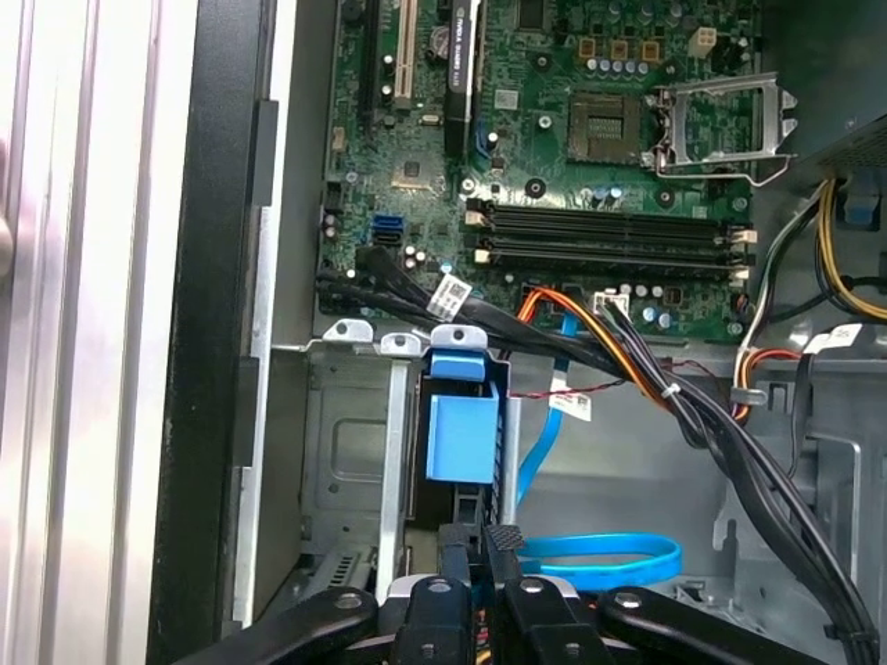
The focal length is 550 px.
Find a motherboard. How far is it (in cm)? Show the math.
Location: (501, 153)
Endpoints: (329, 149), (740, 171)
Size in pixels = √((740 − 329)² + (171 − 149)²) = 412 px
True size ≈ 23.1 cm
Depth = focal length × true size / size in pixels = 550 × 23.1 / 412 = 30.8 cm
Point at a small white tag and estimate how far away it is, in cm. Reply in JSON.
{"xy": [451, 294], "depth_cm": 24.0}
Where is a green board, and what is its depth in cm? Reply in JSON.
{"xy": [392, 169], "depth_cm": 31.4}
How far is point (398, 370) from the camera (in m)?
0.17
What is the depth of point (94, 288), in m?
0.33
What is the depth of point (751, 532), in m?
0.27
